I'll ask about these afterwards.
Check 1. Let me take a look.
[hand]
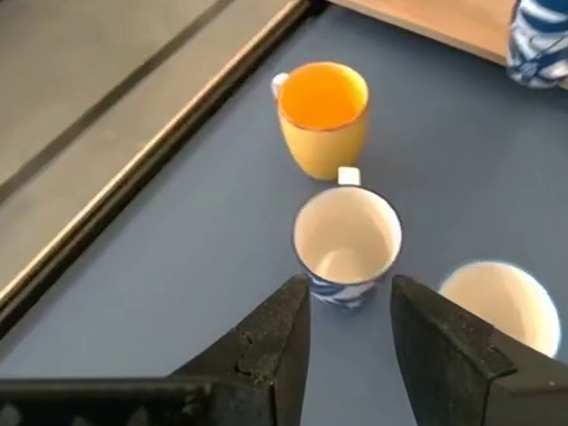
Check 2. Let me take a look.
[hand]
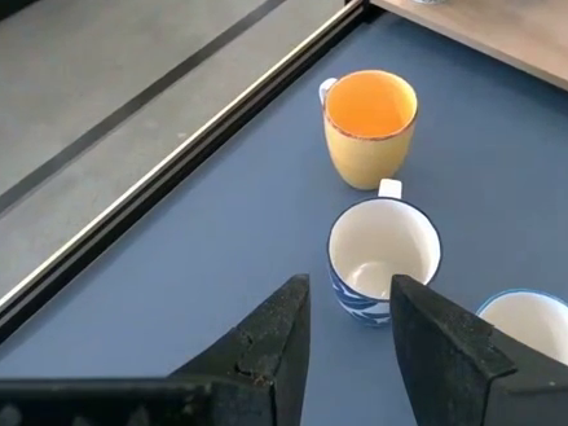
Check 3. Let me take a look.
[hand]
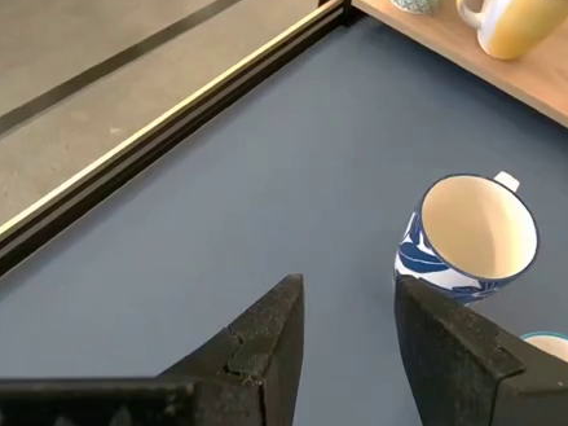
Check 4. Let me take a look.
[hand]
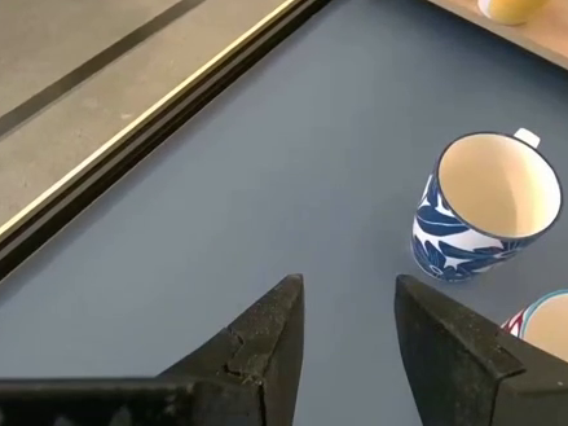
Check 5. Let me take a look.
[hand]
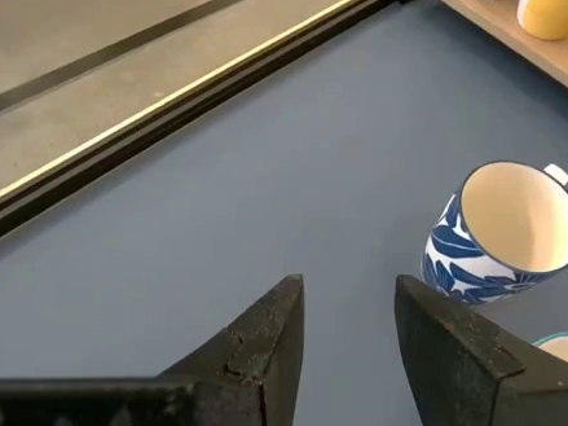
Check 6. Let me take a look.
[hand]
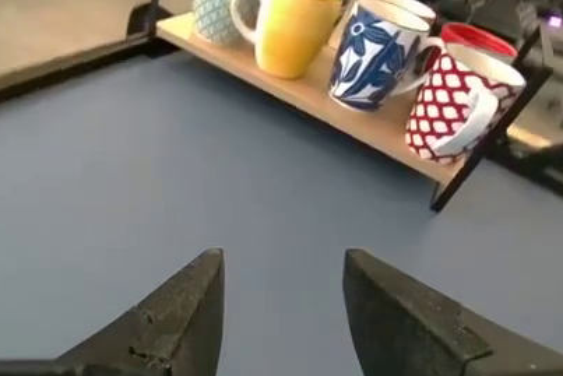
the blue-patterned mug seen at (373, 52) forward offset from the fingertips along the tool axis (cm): 39
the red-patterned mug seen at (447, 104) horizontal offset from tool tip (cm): 18 right
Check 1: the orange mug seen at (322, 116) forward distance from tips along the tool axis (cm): 34
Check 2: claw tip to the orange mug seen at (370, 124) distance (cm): 33
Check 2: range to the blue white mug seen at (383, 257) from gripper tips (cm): 28
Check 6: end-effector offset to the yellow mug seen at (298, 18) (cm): 5 right, then 6 up, then 42 forward
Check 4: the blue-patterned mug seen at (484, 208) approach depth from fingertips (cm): 20
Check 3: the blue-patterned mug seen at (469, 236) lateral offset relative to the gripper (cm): 11 right
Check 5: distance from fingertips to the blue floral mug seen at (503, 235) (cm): 23
